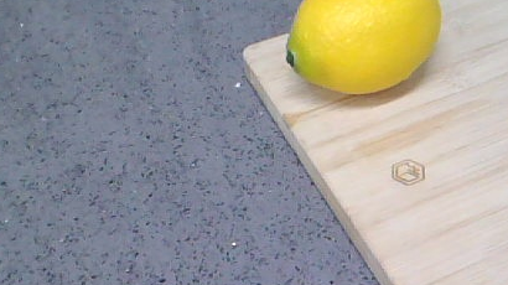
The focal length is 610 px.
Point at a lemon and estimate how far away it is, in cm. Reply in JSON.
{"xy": [366, 29], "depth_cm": 29.9}
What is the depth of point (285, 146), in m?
0.345
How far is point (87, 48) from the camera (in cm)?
41.6
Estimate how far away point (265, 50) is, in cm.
37.4
